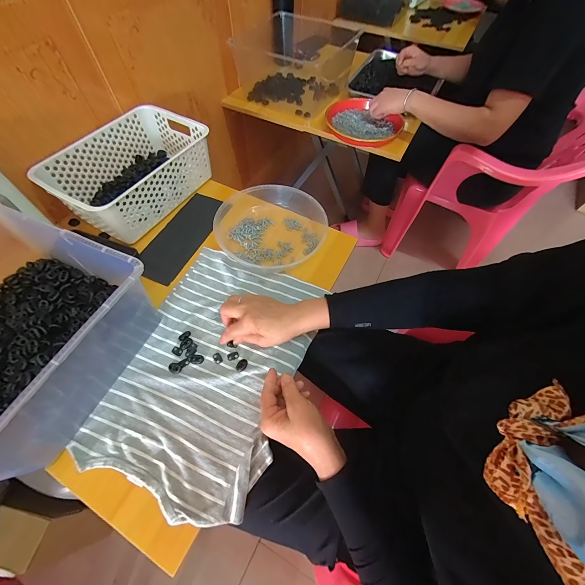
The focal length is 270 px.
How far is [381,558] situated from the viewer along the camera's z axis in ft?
0.914

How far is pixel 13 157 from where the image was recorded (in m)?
0.499

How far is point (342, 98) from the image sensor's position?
881 millimetres

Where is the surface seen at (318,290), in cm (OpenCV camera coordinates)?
(5.0, -0.3, 51.7)

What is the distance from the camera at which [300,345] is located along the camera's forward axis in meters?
0.464

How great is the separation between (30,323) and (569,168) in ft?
4.005

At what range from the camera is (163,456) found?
0.375 m

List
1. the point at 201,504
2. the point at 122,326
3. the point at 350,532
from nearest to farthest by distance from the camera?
1. the point at 350,532
2. the point at 201,504
3. the point at 122,326

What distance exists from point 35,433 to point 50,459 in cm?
4.3

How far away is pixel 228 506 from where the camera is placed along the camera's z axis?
358mm

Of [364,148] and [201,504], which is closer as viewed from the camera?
[201,504]

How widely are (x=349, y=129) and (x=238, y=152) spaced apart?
466 millimetres

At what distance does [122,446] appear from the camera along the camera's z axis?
0.382 metres

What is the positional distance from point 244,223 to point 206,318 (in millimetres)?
232

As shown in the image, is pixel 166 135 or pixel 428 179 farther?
pixel 428 179

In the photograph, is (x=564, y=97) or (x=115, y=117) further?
(x=564, y=97)

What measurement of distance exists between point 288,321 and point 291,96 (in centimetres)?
84.2

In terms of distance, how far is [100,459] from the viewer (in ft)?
1.224

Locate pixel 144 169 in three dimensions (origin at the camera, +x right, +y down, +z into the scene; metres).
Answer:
(-0.360, -0.299, 0.660)

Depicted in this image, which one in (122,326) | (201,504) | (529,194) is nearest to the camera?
(201,504)

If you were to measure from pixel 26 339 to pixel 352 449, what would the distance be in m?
0.529

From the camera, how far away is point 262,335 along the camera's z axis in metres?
0.410

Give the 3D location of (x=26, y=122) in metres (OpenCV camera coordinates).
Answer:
(-0.483, -0.309, 0.493)
